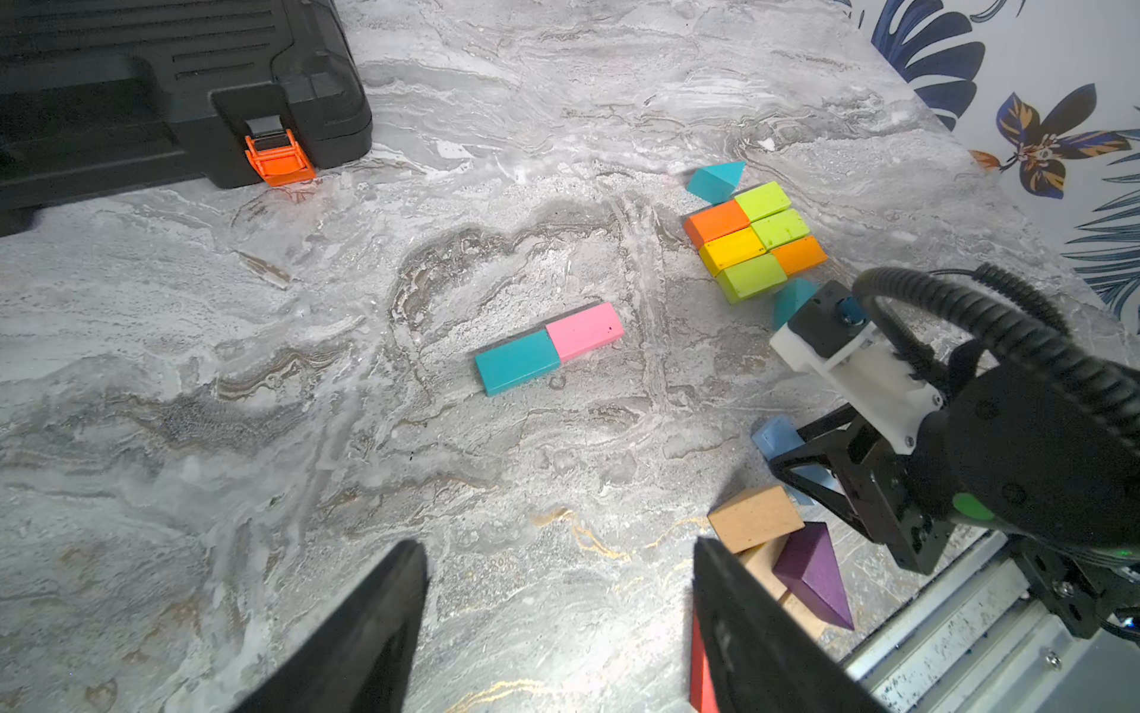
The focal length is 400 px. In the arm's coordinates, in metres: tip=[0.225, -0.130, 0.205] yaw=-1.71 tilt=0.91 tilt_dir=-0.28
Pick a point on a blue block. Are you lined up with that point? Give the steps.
Blue block: at (773, 435)
Where the gripper would land if lowered vertically: (510, 541)
Offset right in the picture ≈ 0.210 m
Offset up in the picture ≈ 0.071 m
Picture right, in the arm's axes = (cos(yaw), sin(yaw)) = (cos(-1.71), sin(-1.71)) = (-0.139, -0.990)
Picture up, in the arm's axes = (-sin(yaw), cos(yaw)) = (0.990, -0.139)
Move = offset right · picture right + offset up · picture up = 0.210 · (-0.139, -0.990) + 0.071 · (0.990, -0.139) = (0.041, -0.218) m
New position = tip + move = (0.225, -0.130) + (0.041, -0.218) = (0.266, -0.348) m
Length of the move = √(0.041² + (-0.218)²) = 0.222 m
Lined up (within 0.02 m)? 0.222 ≥ 0.02, so no
